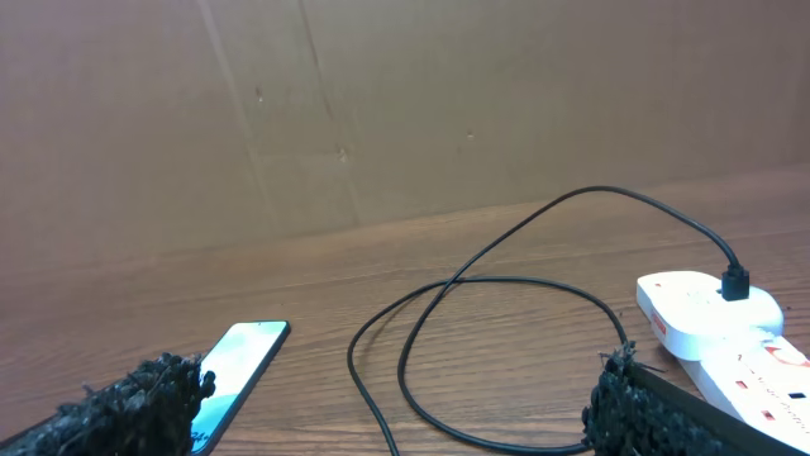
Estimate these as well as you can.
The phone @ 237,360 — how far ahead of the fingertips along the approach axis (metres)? 0.241 metres
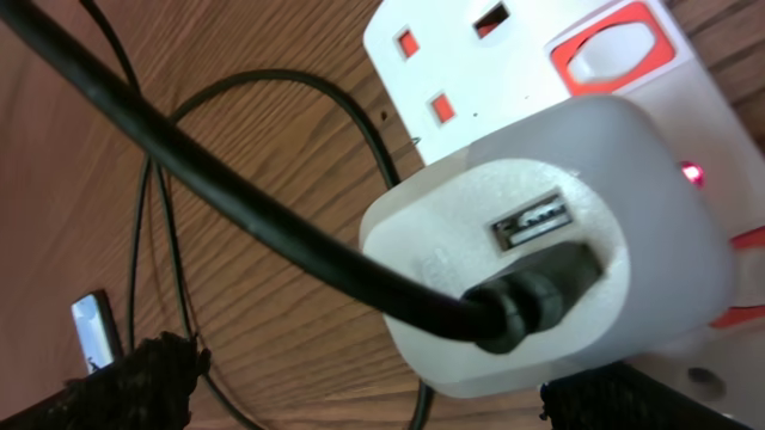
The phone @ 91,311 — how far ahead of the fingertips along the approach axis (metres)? 0.203 metres
